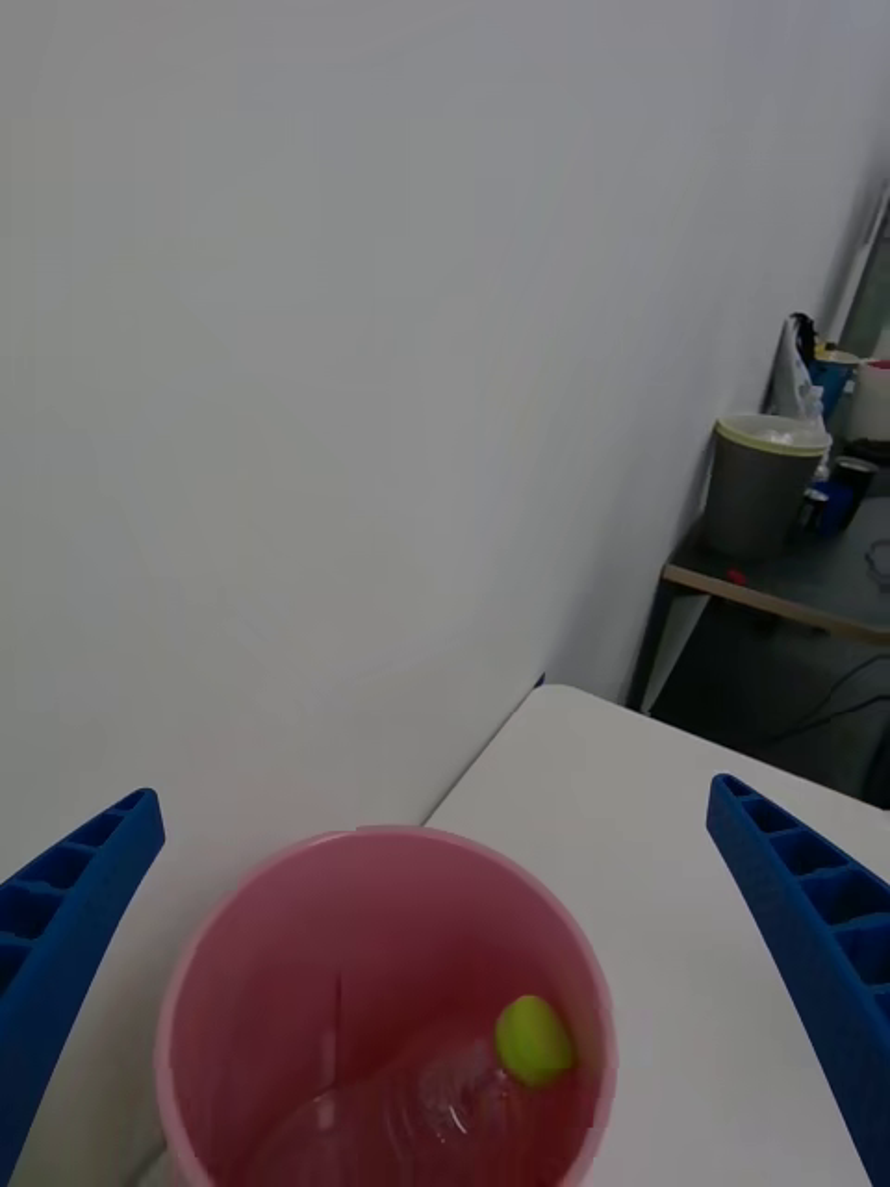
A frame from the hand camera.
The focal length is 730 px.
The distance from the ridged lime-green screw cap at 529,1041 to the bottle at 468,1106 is 4.0 inches.
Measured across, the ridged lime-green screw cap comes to 1.2 inches.
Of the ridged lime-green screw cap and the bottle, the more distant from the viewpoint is the bottle.
